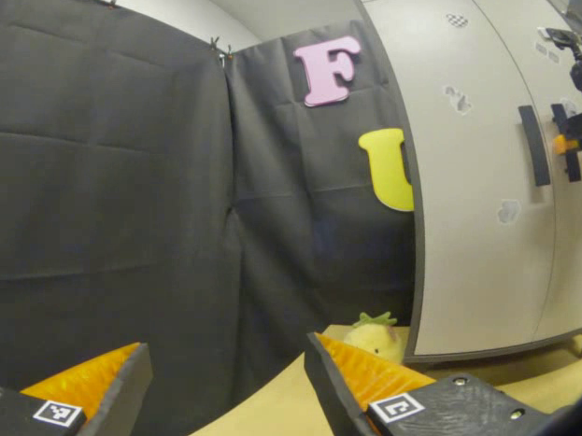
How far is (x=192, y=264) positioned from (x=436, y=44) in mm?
950

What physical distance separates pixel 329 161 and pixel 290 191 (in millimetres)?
197

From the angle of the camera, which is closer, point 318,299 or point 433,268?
point 433,268

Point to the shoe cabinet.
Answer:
(485, 172)

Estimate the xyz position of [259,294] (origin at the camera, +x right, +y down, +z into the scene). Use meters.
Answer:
(-0.121, 0.361, 1.199)

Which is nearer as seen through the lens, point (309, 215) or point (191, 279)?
point (191, 279)

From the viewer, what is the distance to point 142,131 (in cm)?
76.1

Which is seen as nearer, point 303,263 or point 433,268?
point 433,268

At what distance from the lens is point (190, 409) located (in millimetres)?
832

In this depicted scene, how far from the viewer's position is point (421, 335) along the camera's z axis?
50.0 centimetres

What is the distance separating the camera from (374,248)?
3.542ft

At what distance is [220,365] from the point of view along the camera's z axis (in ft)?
3.322

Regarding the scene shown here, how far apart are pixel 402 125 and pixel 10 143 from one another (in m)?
0.787

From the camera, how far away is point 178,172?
89.7 centimetres

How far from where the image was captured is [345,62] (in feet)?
3.381

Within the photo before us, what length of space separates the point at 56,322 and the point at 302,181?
38.30 inches

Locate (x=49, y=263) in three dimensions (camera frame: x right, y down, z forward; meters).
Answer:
(-0.520, 0.130, 0.495)

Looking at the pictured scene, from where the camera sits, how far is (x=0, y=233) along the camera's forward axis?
1.278 ft
